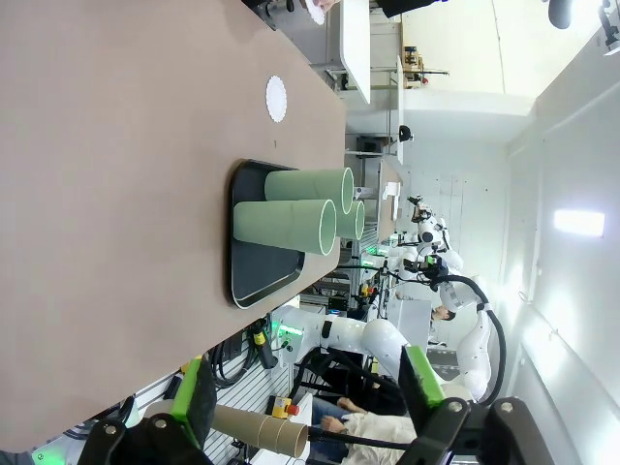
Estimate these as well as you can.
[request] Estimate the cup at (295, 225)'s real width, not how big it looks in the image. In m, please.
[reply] 0.073
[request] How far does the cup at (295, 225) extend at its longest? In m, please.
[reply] 0.166
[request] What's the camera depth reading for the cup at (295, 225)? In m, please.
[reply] 0.515
